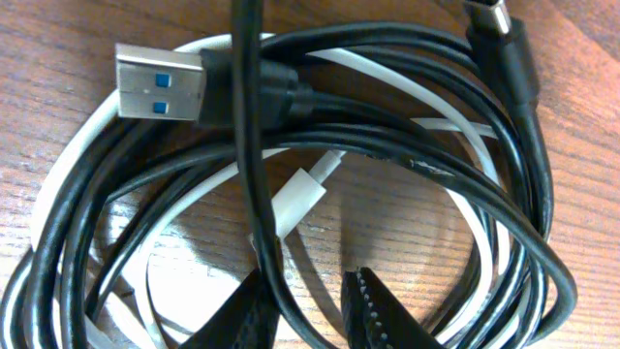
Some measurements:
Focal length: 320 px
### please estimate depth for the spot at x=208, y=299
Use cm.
Its depth is about 9.4 centimeters.

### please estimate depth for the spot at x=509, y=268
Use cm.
Its depth is about 10.3 centimeters.

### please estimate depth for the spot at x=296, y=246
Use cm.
Its depth is about 9.3 centimeters.

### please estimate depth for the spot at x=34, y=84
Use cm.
Its depth is about 6.3 centimeters.

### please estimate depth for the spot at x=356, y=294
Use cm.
Its depth is about 8.5 centimeters.

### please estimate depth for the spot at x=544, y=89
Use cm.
Its depth is about 9.0 centimeters.

